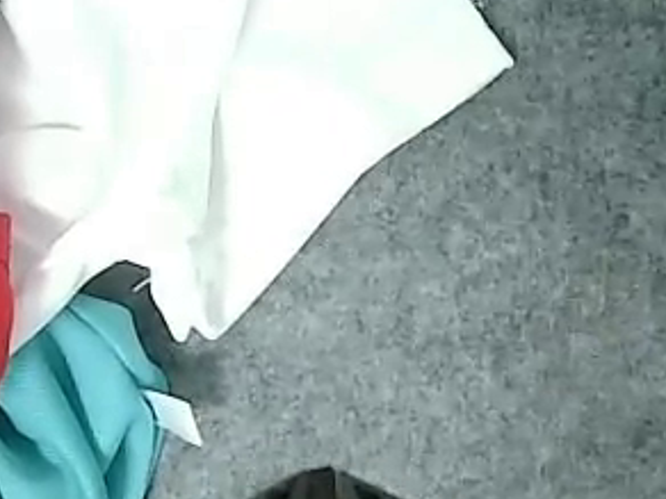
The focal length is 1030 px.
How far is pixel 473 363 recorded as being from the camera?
217 mm

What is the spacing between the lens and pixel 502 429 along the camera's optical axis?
8.57 inches

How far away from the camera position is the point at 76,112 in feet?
0.682

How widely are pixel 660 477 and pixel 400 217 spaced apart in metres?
0.079

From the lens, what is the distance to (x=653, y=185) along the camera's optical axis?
0.209 m

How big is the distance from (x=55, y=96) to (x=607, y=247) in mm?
115

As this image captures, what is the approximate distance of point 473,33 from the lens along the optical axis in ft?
0.691

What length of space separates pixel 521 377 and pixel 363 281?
0.039m

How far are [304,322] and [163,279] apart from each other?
0.032 m

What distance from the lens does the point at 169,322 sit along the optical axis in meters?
0.211

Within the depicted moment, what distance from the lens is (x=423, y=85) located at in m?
0.212

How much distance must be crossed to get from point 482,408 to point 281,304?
48 mm

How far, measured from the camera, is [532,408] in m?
0.216

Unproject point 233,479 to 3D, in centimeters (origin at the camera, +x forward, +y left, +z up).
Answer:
(22.4, 2.2, -5.0)

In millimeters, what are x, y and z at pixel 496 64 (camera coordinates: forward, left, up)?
(211, -33, 37)

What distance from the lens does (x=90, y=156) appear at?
0.207 meters

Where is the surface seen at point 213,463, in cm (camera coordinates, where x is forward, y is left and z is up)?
(22.4, 2.6, -4.7)

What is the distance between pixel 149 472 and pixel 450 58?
10.7 centimetres
